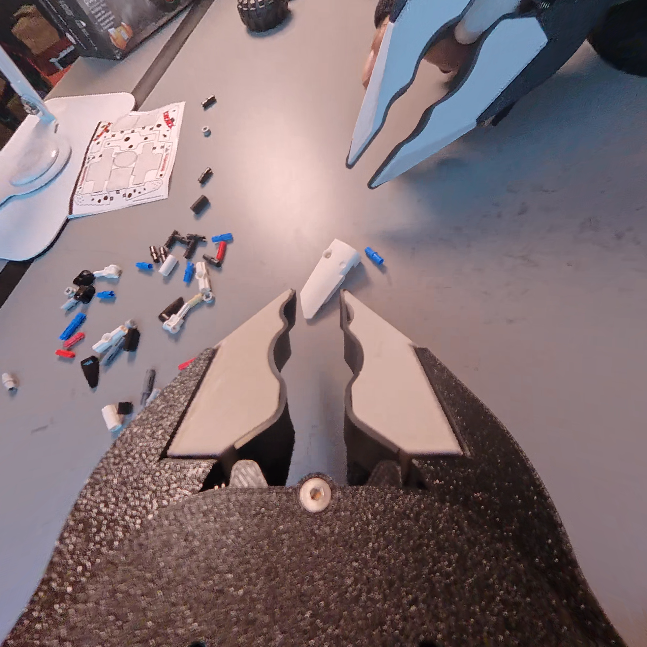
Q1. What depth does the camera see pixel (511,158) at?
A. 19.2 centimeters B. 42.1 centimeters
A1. A

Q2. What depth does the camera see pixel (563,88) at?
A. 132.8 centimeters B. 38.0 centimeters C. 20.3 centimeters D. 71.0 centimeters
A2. C

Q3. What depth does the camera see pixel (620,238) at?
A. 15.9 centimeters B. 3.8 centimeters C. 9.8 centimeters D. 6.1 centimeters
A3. A

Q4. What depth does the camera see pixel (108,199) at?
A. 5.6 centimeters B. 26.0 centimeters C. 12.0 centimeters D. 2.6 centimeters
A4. B

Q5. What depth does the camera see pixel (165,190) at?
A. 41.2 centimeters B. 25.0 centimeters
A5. B

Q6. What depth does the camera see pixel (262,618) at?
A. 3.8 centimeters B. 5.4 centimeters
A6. A

